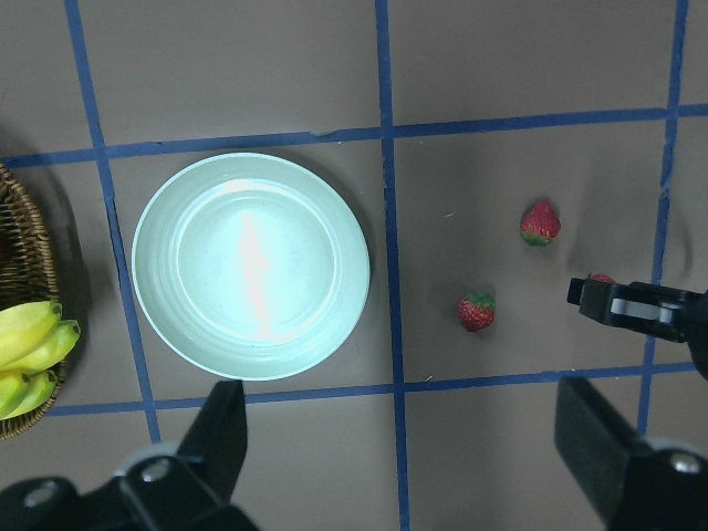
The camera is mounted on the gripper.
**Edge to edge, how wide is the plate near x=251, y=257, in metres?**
The estimated width of the plate near x=251, y=257 is 0.197 metres.

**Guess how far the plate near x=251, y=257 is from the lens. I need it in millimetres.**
From the viewpoint of this photo, the plate near x=251, y=257 is 448 millimetres away.

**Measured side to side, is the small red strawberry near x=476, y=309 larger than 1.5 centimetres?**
yes

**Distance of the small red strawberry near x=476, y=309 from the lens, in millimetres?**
The small red strawberry near x=476, y=309 lies at roughly 446 millimetres from the camera.

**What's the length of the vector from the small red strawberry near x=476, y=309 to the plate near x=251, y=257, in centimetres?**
distance from the small red strawberry near x=476, y=309 to the plate near x=251, y=257 is roughly 19.9 centimetres

